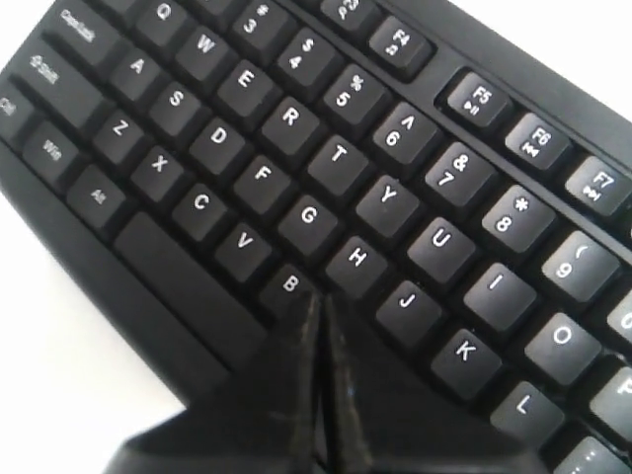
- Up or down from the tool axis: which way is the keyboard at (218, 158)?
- Up
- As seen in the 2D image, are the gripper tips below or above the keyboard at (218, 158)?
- Below
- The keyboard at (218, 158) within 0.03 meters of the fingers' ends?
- Nope
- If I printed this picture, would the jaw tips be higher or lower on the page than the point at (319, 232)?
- Lower
